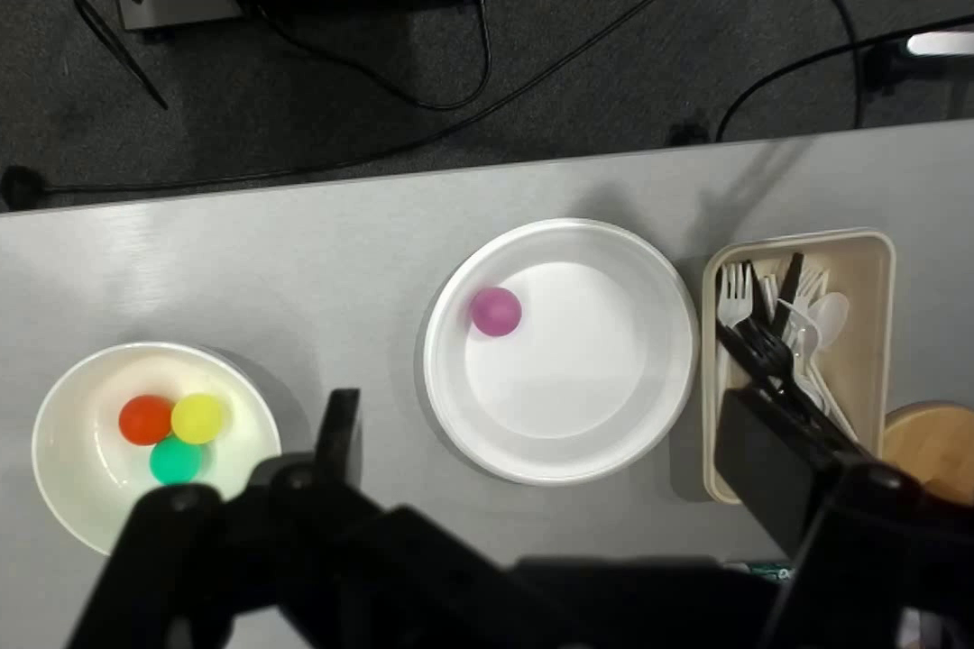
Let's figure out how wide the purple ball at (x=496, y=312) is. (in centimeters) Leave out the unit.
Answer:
4.2
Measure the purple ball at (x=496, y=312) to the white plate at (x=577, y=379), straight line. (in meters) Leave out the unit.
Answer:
0.108
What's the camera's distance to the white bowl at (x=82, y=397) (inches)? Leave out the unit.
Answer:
19.7
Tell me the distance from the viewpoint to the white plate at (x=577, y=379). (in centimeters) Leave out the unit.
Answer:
56.6
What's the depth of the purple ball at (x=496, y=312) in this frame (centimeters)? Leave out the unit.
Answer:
51.4
